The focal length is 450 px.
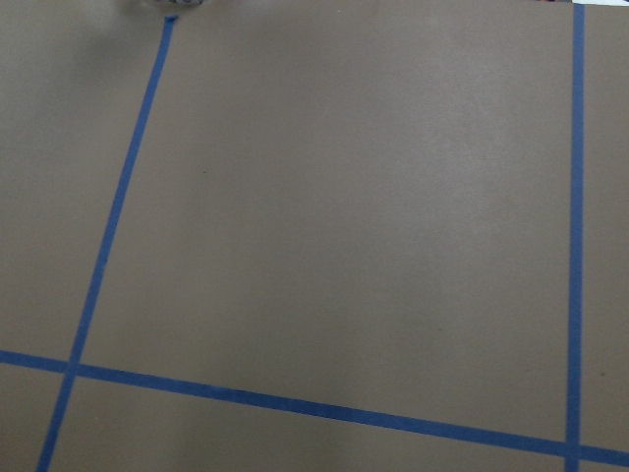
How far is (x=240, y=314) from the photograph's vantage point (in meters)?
0.375

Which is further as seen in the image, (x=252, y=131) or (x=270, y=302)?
(x=252, y=131)

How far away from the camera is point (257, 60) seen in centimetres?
44.9

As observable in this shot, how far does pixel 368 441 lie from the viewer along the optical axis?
1.112ft

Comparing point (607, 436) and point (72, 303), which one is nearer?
point (607, 436)

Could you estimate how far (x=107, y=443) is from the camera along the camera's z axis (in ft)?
1.159

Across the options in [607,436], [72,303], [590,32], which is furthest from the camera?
[590,32]

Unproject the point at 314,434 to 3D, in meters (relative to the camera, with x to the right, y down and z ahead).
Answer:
(0.000, 0.151, 0.343)

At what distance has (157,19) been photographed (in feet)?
1.558

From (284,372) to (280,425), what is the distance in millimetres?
39

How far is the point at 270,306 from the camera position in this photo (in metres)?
0.375

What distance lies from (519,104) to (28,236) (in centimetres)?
46.1

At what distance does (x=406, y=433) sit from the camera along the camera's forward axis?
1.110 feet

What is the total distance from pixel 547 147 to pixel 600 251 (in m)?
0.099

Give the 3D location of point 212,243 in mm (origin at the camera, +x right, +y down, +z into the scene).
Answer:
(-89, 8, 396)

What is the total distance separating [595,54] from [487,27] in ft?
0.329

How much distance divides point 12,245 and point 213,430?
9.84 inches

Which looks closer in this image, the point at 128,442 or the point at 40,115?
the point at 128,442

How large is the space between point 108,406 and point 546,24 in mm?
520

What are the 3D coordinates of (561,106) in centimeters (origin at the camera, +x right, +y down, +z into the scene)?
(22.2, -11.5, 40.6)

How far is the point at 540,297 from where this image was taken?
359mm

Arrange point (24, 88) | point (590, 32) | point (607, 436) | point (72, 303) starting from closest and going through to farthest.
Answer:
point (607, 436), point (72, 303), point (590, 32), point (24, 88)

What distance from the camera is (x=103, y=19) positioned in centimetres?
48.1
